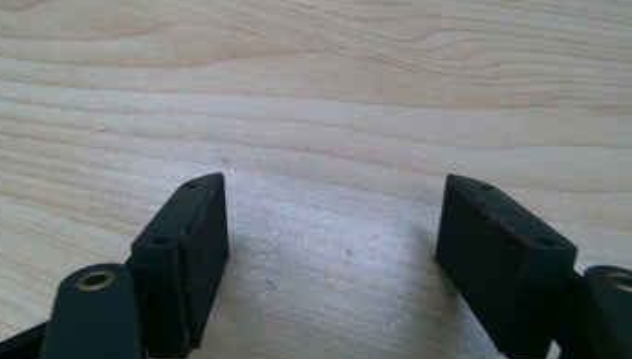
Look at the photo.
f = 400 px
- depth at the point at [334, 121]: 0.128 m
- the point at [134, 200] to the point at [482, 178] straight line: 0.101 m
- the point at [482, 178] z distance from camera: 0.119 m
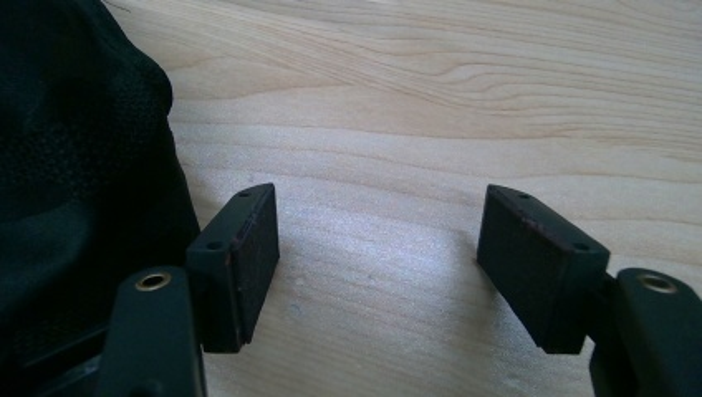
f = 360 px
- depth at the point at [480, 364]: 0.091 m
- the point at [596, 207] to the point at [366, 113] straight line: 0.082 m
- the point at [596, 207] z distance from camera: 0.113 m
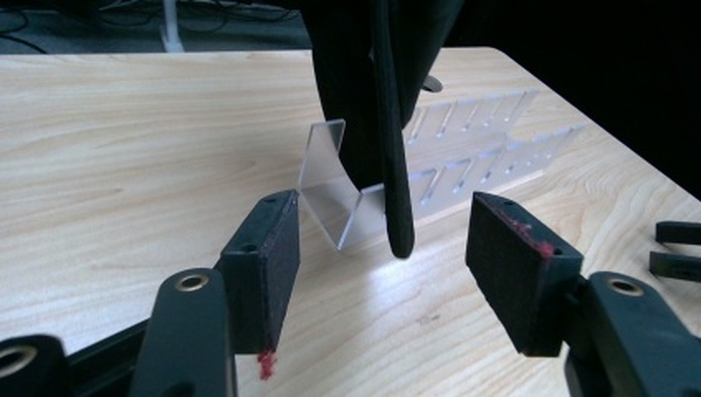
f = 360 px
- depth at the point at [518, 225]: 0.083 m
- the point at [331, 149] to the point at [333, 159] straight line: 0.013 m
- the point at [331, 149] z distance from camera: 0.277 m
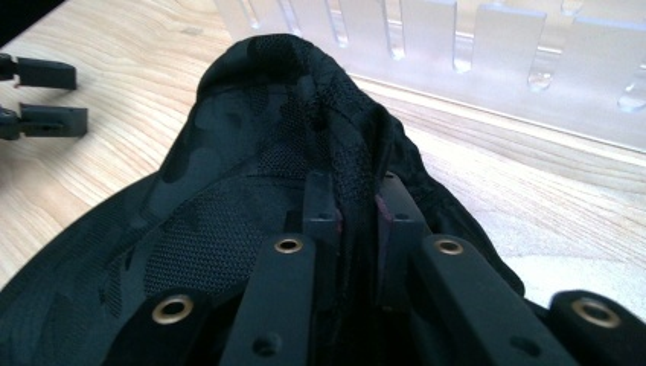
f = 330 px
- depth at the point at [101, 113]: 0.281 m
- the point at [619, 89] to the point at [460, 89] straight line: 0.072 m
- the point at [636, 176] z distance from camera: 0.163 m
